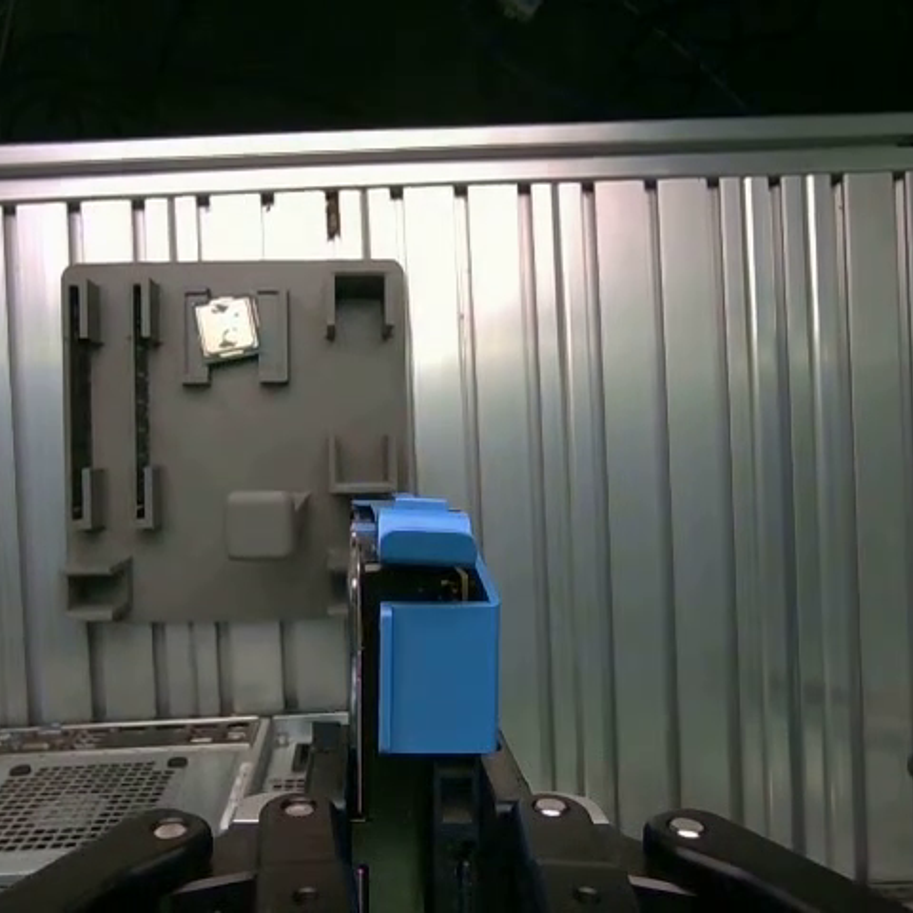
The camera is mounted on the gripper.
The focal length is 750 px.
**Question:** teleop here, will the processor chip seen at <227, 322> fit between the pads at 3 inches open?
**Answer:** Yes.

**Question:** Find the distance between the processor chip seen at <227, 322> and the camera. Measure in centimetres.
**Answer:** I'd estimate 44.2 centimetres.

